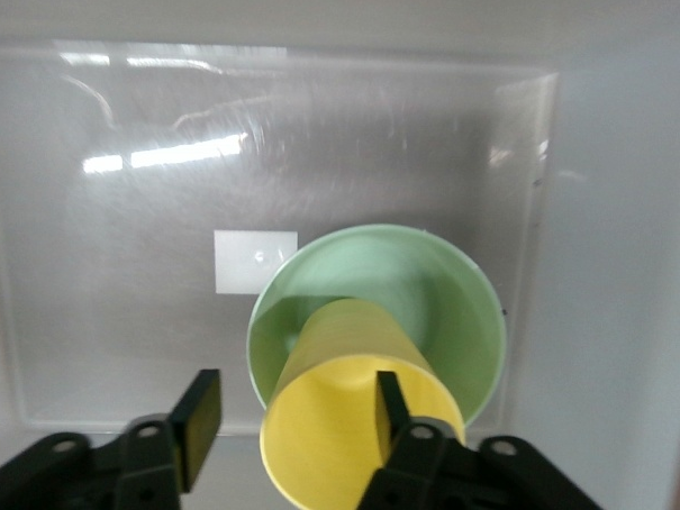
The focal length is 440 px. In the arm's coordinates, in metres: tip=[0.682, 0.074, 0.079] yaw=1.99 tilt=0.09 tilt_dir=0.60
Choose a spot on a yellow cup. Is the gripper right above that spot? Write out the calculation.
Yellow cup: pixel (338, 448)
Spot straight below the gripper: (302, 334)
Offset right in the picture ≈ 0.017 m
Offset up in the picture ≈ -0.040 m
Picture right, in the arm's axes = (cos(yaw), sin(yaw)) = (cos(1.99), sin(1.99)) = (-0.407, 0.913)
Picture up, in the arm's axes = (-sin(yaw), cos(yaw)) = (-0.913, -0.407)
Move = offset right × picture right + offset up × picture up = 0.017 × (-0.407, 0.913) + (-0.040) × (-0.913, -0.407) = (0.030, 0.032) m
Target = tip + move = (0.682, 0.074) + (0.030, 0.032) = (0.712, 0.106) m
Length of the move = √(0.030² + 0.032²) = 0.044 m
Lined up (within 0.02 m)? 0.044 ≥ 0.02, so no
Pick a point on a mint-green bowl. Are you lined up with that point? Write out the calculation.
Mint-green bowl: pixel (438, 297)
Spot straight below the gripper: (302, 334)
Offset right in the picture ≈ 0.076 m
Offset up in the picture ≈ 0.019 m
Picture right, in the arm's axes = (cos(yaw), sin(yaw)) = (cos(1.99), sin(1.99)) = (-0.407, 0.913)
Picture up, in the arm's axes = (-sin(yaw), cos(yaw)) = (-0.913, -0.407)
Move = offset right × picture right + offset up × picture up = 0.076 × (-0.407, 0.913) + 0.019 × (-0.913, -0.407) = (-0.048, 0.062) m
Target = tip + move = (0.682, 0.074) + (-0.048, 0.062) = (0.634, 0.136) m
Length of the move = √((-0.048)² + 0.062²) = 0.078 m
Lined up (within 0.02 m)? 0.078 ≥ 0.02, so no
